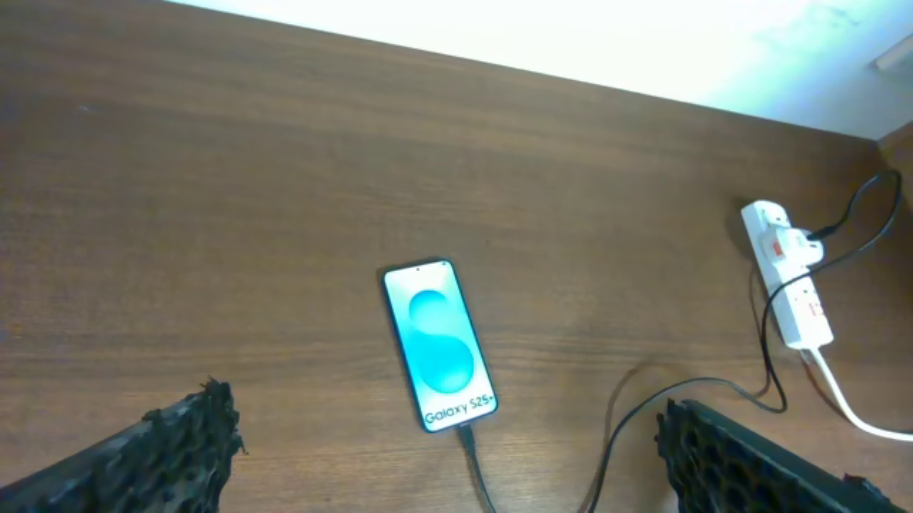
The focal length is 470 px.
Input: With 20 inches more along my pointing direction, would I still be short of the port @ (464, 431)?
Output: no
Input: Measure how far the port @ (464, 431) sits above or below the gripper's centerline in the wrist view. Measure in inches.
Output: down 10.2
